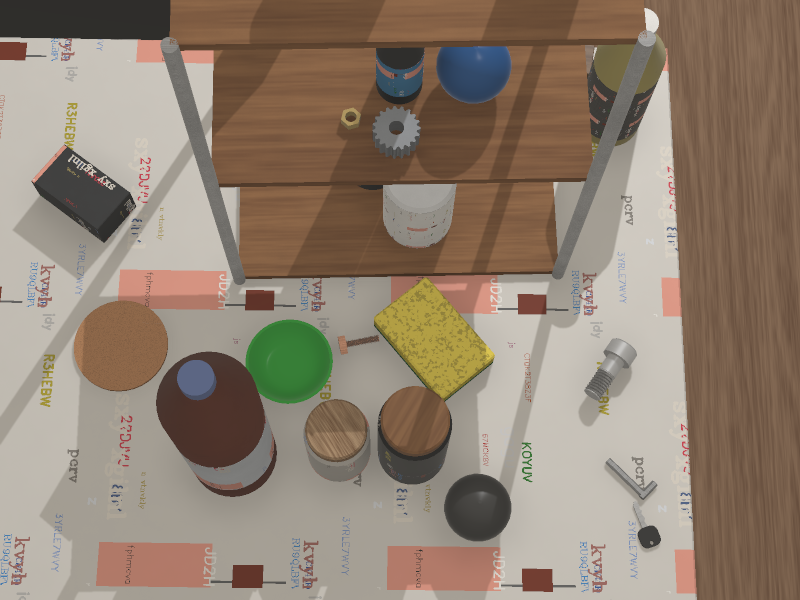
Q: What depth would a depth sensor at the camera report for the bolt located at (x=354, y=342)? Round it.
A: approx. 1.4 m
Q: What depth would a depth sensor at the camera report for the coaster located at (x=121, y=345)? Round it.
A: approx. 1.4 m
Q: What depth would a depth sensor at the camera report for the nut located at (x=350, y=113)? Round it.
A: approx. 1.2 m
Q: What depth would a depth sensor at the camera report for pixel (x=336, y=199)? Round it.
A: approx. 1.5 m
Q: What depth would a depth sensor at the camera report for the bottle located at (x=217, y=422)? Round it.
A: approx. 1.2 m
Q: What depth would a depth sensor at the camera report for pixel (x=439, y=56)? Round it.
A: approx. 1.2 m
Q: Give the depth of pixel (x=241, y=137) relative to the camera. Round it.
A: approx. 1.2 m
